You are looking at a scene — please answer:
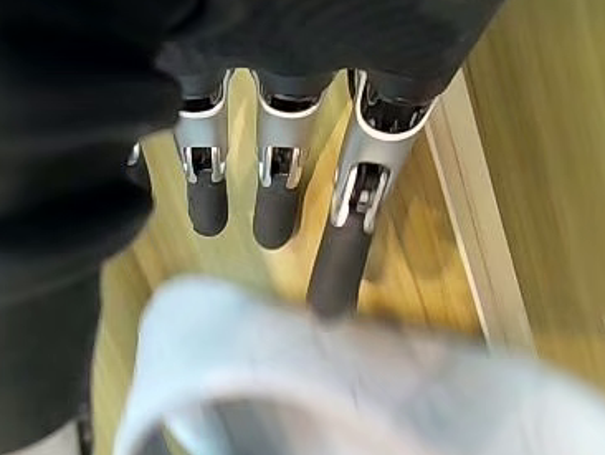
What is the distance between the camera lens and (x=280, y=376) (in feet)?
0.536

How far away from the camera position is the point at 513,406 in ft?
0.477

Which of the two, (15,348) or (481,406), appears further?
(481,406)

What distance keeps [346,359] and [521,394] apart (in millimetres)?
50

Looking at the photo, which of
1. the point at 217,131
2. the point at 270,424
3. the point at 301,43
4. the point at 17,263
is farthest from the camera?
the point at 270,424

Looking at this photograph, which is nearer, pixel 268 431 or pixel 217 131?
pixel 217 131

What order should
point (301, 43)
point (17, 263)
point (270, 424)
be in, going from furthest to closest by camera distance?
point (270, 424) → point (301, 43) → point (17, 263)

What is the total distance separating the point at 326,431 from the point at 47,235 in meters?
0.133

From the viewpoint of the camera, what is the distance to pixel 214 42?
0.068 metres

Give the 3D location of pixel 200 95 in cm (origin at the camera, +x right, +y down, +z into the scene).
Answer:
(-2.4, -3.0, 11.6)

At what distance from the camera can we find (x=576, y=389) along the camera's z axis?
0.153 metres

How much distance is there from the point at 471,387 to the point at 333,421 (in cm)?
4.2

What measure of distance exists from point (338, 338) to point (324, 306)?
2.8 cm

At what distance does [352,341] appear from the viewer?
6.68 inches

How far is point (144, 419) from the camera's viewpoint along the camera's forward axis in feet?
0.526

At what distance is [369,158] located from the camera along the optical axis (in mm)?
116

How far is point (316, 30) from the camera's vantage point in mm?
72

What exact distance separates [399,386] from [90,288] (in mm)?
117

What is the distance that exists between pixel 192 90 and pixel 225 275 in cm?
12.2

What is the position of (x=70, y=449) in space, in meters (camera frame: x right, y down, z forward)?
(-0.031, 0.030, 0.062)

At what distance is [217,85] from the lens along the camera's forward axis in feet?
0.375

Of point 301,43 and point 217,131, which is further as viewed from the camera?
point 217,131

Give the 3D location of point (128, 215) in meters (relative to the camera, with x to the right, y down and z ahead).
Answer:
(-0.020, -0.001, 0.057)
